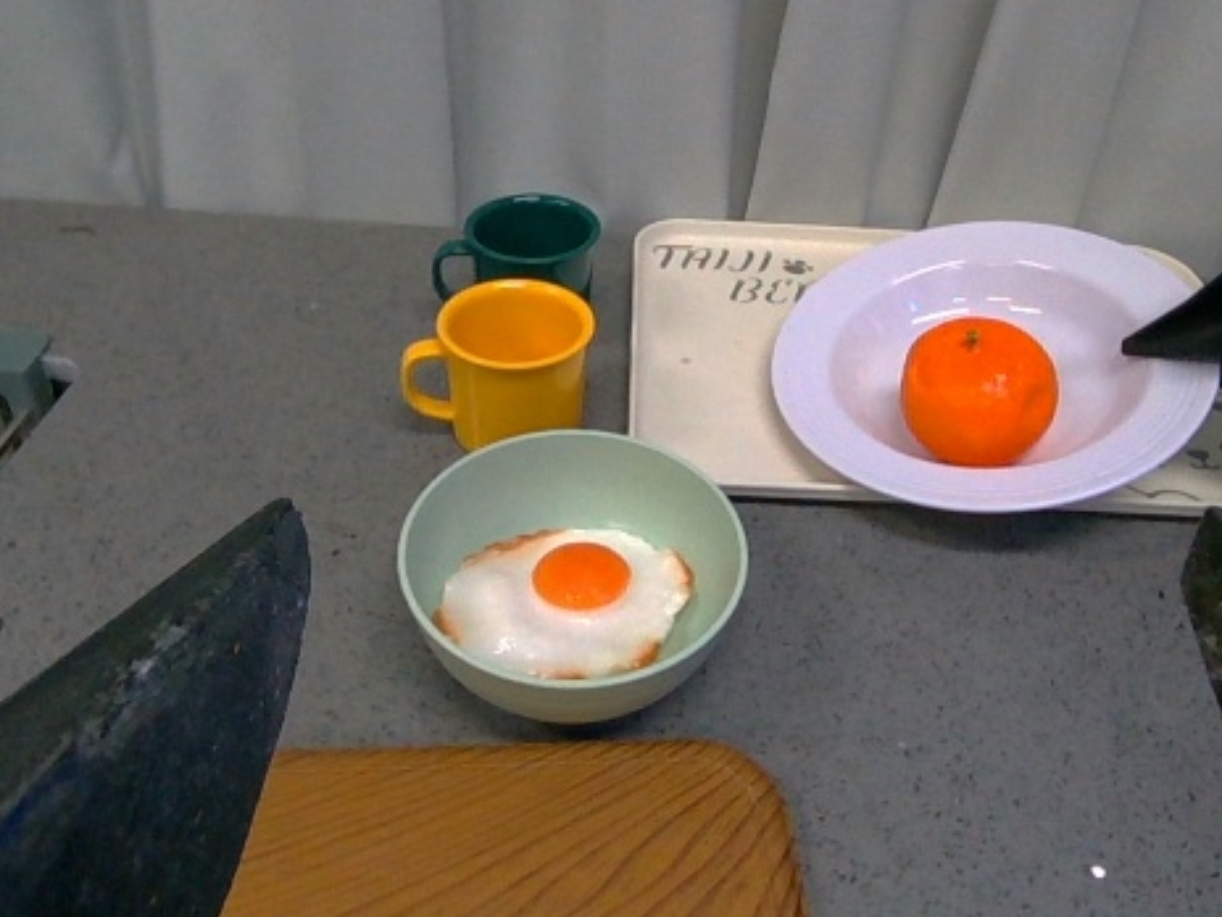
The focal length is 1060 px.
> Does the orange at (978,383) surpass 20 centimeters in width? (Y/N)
N
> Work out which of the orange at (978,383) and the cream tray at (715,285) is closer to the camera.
the orange
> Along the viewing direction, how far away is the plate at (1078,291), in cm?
58.3 centimeters
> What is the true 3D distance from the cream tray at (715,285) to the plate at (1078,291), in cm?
21.9 centimeters
